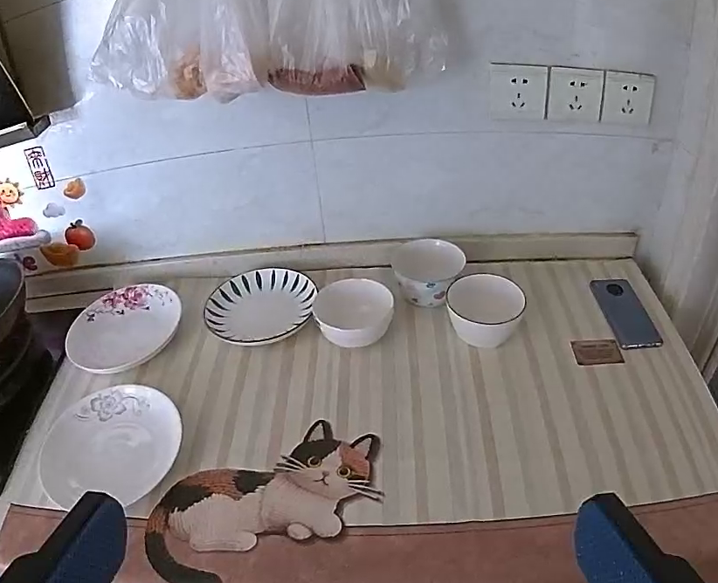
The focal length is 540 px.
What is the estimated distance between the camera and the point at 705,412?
2.012 ft

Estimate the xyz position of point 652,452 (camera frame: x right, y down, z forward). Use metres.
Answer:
(0.369, 0.193, 0.580)

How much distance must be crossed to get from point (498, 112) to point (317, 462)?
554mm

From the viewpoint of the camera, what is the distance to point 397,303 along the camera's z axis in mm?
838

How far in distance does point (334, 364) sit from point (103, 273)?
0.51 m

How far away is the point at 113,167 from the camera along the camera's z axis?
80.7 centimetres

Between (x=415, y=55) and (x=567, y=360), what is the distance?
460mm

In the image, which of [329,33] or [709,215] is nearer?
[329,33]

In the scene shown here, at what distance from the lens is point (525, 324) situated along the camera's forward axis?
0.78 metres

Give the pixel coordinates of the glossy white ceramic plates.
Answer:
(112, 444)

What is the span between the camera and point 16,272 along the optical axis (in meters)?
0.76

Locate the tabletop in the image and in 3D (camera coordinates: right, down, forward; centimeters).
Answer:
[529,431], at (21.2, 17.0, 62.8)

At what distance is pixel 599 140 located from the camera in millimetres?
773

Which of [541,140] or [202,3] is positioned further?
[541,140]

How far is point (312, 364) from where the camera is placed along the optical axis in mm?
747

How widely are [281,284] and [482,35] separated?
0.50m

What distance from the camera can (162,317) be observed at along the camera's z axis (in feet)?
2.82

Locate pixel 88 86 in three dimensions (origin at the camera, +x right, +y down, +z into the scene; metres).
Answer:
(-0.412, -0.325, 0.715)

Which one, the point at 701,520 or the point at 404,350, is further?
the point at 404,350
